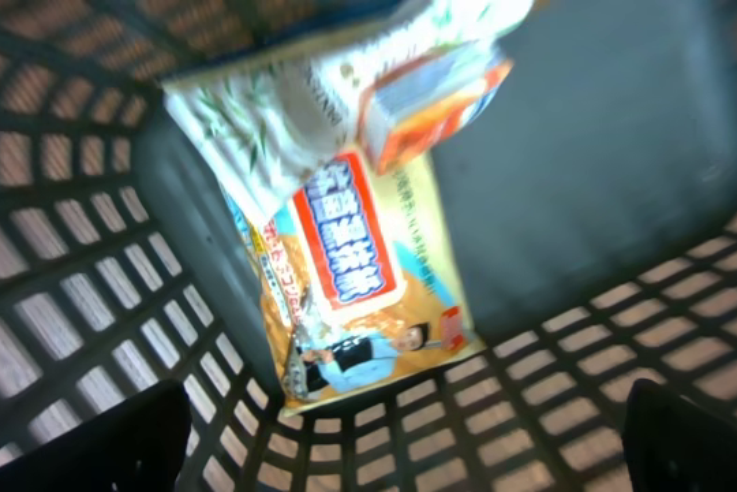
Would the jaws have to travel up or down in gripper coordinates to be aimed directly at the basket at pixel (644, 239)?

Down.

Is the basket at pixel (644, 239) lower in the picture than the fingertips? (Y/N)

N.

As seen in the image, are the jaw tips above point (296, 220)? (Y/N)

N.

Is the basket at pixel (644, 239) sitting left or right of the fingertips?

right

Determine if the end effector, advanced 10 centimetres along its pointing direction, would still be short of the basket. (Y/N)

Y.

